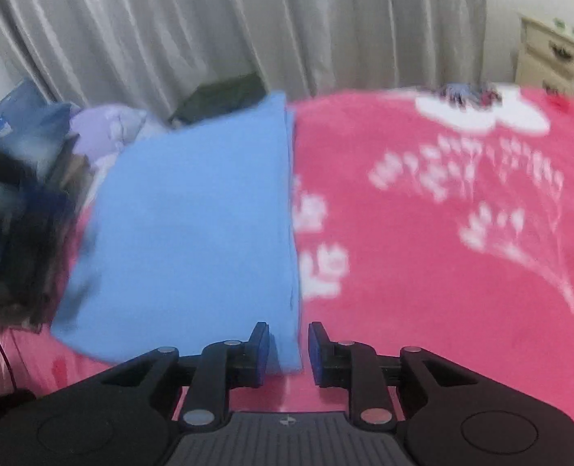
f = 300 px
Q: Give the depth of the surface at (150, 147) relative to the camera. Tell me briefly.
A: 0.326 m.
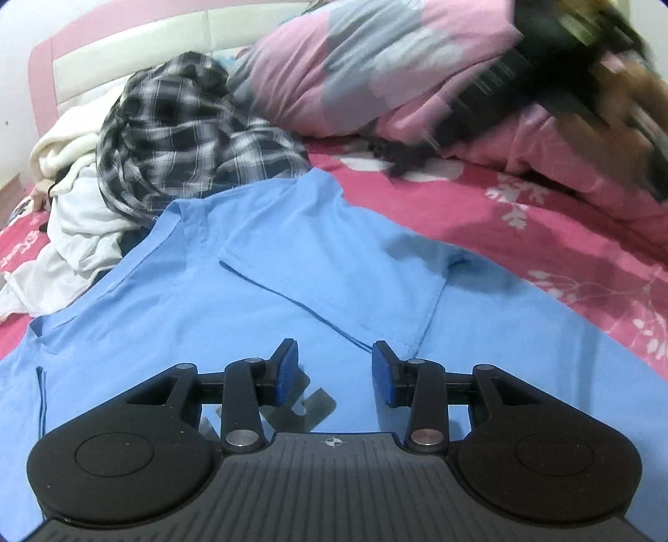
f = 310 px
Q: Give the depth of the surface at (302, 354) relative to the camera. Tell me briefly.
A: 0.181 m.
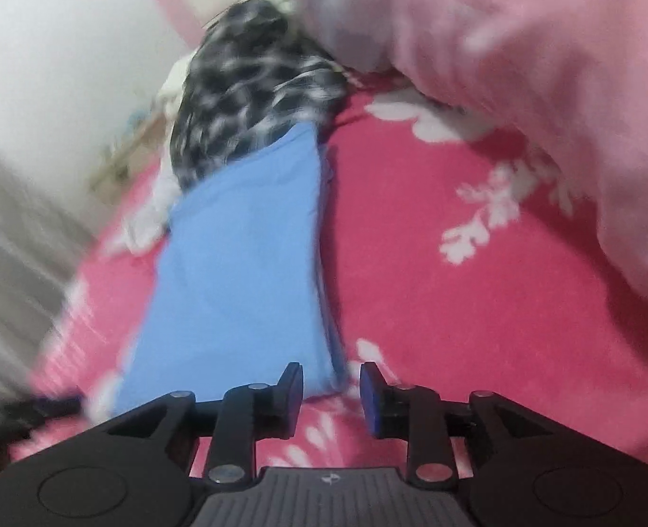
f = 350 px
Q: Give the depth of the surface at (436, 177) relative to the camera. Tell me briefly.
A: 0.257 m.
